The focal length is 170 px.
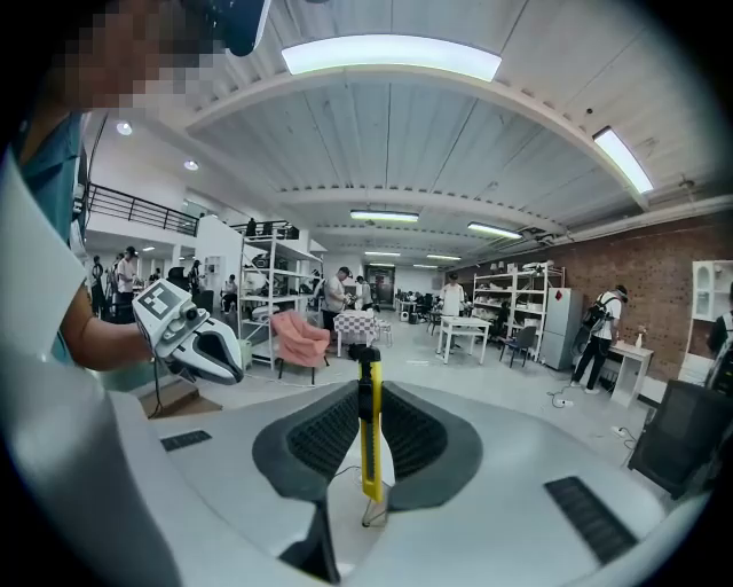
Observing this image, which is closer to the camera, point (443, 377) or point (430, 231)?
point (443, 377)

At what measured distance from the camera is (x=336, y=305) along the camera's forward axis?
327.0 cm

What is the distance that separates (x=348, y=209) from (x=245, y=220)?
752.2 cm

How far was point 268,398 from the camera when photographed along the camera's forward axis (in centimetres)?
172.9

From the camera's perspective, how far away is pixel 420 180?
8.014 ft

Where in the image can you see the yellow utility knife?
(368, 425)

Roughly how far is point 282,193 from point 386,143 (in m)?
2.234

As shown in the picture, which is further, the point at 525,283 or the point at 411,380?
the point at 525,283

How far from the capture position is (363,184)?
8.816 ft

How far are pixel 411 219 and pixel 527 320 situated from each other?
3599 mm

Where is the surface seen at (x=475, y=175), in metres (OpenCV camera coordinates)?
(1.598, -1.845, 2.053)

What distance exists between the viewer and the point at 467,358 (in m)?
3.298

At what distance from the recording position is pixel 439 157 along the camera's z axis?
186.1cm

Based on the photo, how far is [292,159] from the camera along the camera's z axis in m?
2.009

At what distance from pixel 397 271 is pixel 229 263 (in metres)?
6.859

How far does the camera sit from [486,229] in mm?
2999

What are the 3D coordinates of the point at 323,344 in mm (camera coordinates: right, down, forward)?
(-713, 714, 2544)

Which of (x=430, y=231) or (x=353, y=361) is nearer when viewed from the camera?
(x=353, y=361)
